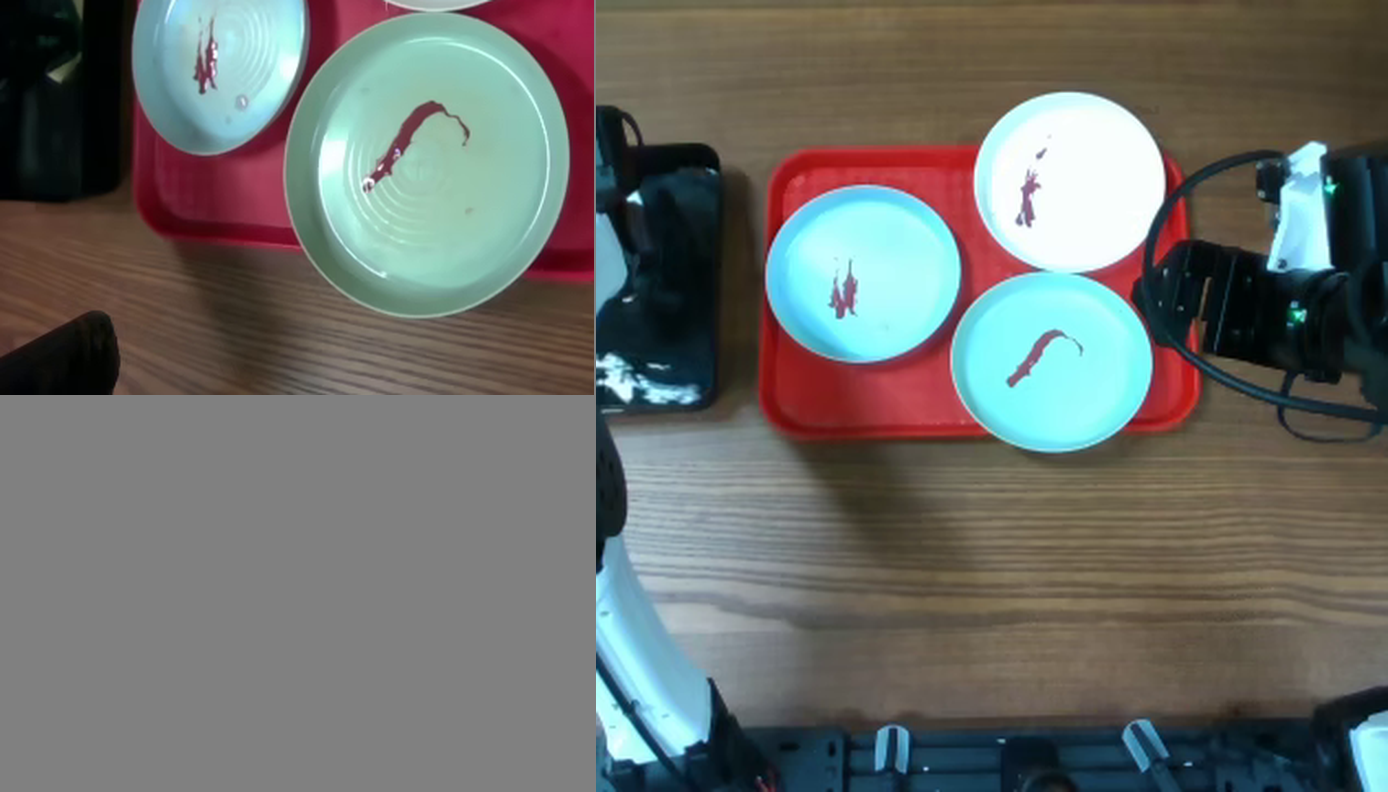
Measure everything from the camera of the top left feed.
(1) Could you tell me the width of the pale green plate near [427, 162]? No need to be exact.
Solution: 18 centimetres
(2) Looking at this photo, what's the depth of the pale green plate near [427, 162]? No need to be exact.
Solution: 33 centimetres
